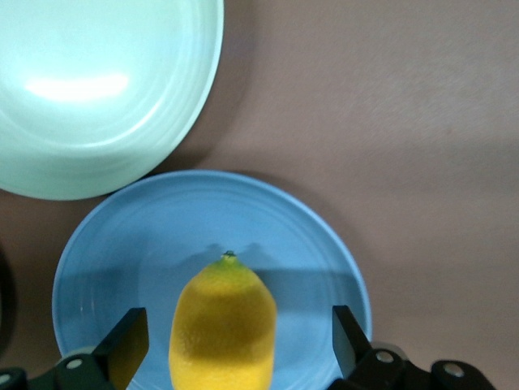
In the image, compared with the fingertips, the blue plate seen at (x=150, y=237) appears higher.
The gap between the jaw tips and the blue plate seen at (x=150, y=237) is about 78mm.
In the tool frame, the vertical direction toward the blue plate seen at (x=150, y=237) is up.
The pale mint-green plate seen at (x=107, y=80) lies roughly 153mm from the fingertips.
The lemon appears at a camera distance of 156mm.
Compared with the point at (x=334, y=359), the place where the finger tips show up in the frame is higher.
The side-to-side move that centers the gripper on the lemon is 8mm to the left.
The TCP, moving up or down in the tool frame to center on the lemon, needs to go 1mm down.
